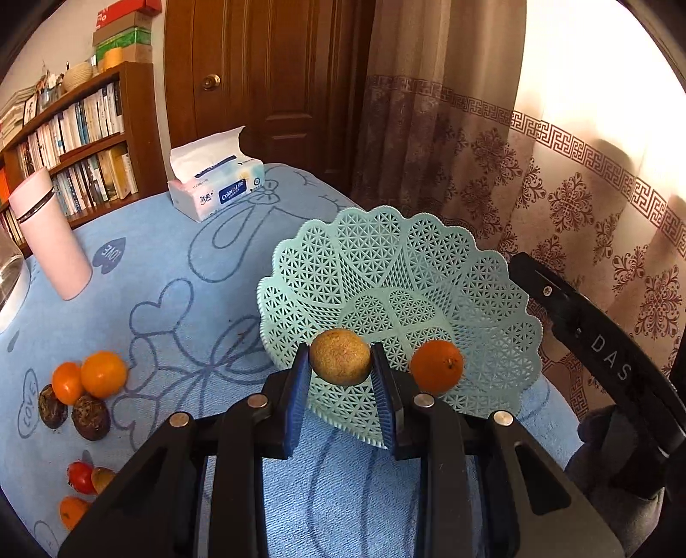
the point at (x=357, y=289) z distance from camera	24.3 centimeters
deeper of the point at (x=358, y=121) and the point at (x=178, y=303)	The point at (x=358, y=121)
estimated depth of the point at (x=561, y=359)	39.6 centimeters
